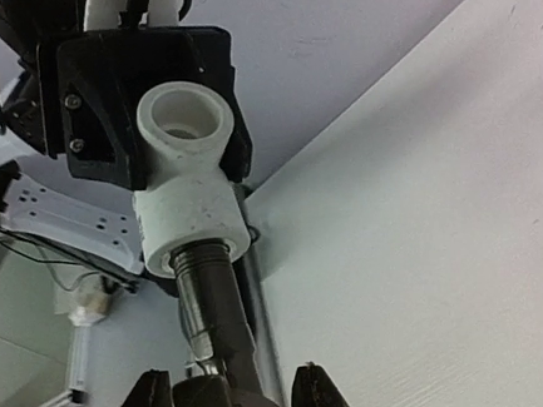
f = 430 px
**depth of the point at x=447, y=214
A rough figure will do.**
44 cm.

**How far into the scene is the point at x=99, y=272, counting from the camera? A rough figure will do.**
Roughly 82 cm.

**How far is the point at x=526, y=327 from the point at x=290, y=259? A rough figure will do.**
Straight line: 33 cm.

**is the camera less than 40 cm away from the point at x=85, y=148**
yes

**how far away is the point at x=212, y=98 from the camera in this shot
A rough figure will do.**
About 15 cm.

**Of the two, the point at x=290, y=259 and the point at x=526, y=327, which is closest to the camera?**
Closer: the point at x=526, y=327

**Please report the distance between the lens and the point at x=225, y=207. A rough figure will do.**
14 cm or so.

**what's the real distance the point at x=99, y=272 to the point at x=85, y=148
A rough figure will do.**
That's roughly 71 cm.

